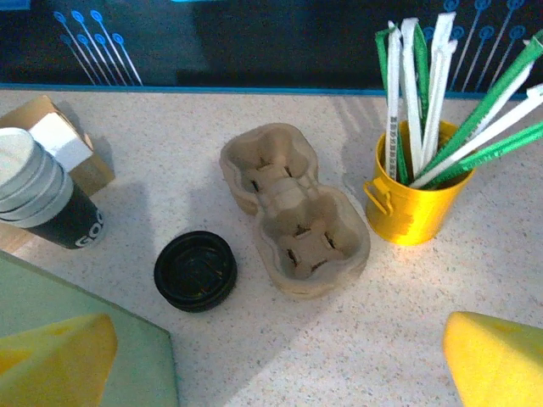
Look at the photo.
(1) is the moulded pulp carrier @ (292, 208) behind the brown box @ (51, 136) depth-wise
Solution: No.
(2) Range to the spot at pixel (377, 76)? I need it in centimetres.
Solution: 53.2
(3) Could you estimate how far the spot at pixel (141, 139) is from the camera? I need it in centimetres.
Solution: 55.2
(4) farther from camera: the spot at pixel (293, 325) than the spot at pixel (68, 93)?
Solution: No.
